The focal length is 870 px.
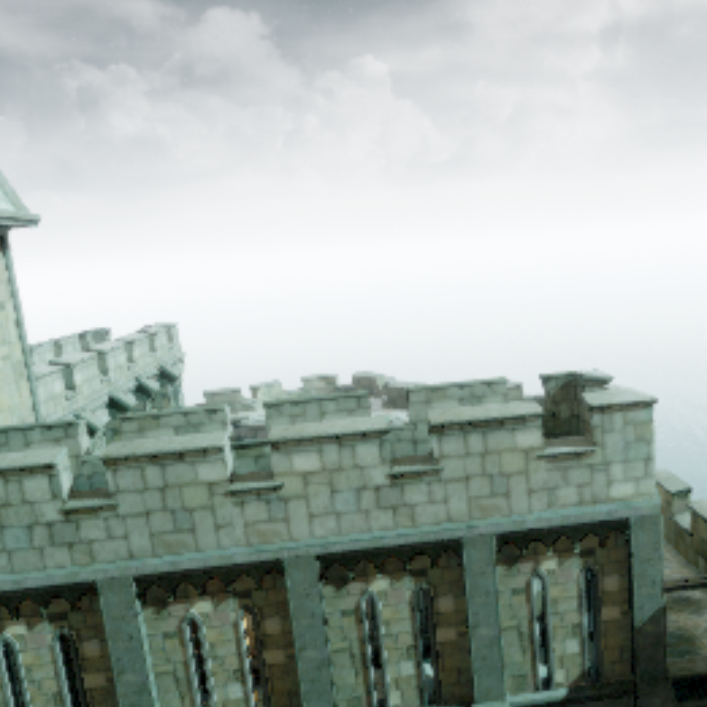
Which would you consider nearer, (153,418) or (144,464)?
(144,464)

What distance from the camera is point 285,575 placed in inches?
609

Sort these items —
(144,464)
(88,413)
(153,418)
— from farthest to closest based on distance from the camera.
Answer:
(88,413) → (153,418) → (144,464)

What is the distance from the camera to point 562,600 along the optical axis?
15.7 metres

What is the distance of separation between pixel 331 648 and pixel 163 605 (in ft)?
10.2

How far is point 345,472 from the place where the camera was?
50.3ft

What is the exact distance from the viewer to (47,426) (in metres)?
18.8

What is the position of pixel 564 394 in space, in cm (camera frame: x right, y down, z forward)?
(472, 98, 1851)

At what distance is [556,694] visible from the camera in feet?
51.7

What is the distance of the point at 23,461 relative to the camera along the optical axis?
15.5m

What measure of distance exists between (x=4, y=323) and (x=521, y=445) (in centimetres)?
1237

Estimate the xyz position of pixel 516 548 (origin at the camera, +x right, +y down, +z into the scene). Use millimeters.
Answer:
(3104, 3719, 15641)

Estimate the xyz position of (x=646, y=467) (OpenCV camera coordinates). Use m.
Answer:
(5.46, 2.16, 15.25)

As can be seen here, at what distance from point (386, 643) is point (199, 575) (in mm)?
3630

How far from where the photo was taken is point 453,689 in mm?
15935

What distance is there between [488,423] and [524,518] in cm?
190

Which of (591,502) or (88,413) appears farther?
(88,413)

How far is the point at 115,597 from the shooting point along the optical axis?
1555cm

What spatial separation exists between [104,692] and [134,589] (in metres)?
2.20

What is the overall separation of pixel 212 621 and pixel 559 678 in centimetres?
665

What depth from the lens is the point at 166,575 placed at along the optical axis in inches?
617

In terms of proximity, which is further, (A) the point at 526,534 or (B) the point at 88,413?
(B) the point at 88,413

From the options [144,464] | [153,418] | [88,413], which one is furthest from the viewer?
[88,413]
